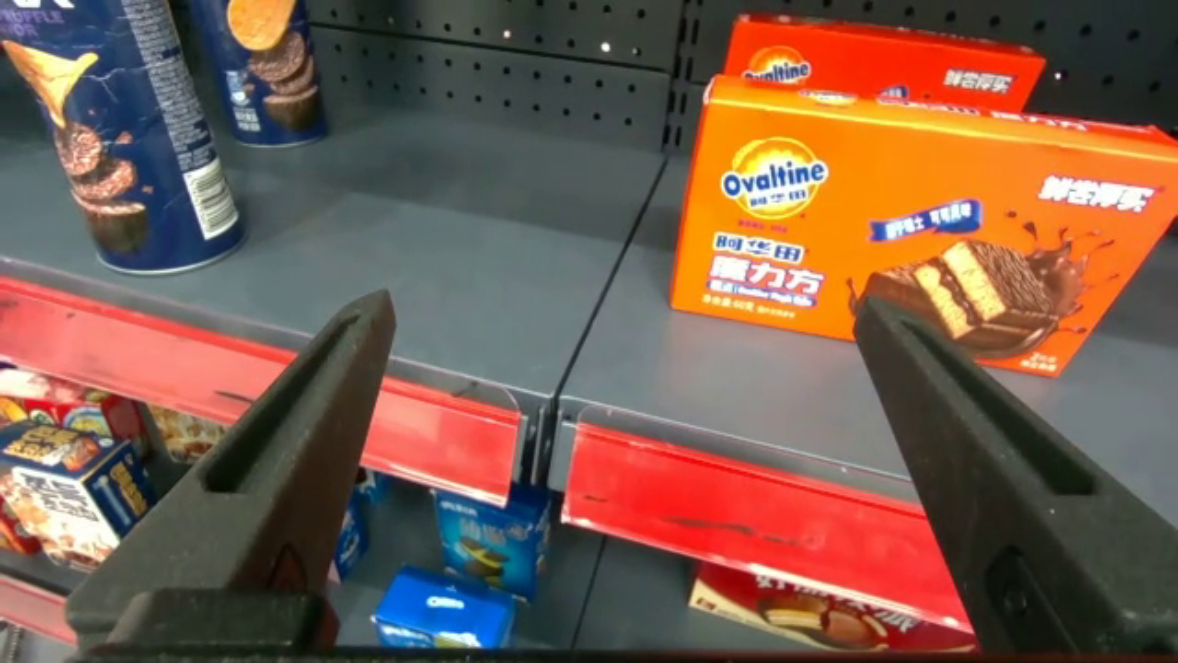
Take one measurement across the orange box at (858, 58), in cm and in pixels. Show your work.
Actual size ≈ 16.9 cm
Opposite edges: (732, 45), (1036, 78)
Size in pixels = sqrt((1036 - 732)^2 + (78 - 45)^2) = 306 px
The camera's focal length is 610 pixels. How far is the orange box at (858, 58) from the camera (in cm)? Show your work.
Depth = focal length * actual size / size in pixels = 610 * 16.9 / 306 = 33.7 cm
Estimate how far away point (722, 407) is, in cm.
24.1
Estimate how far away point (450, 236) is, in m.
0.338
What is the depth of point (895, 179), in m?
0.232
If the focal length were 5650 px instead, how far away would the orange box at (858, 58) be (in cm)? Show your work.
Depth = focal length * actual size / size in pixels = 5650 * 16.9 / 306 = 312.0 cm
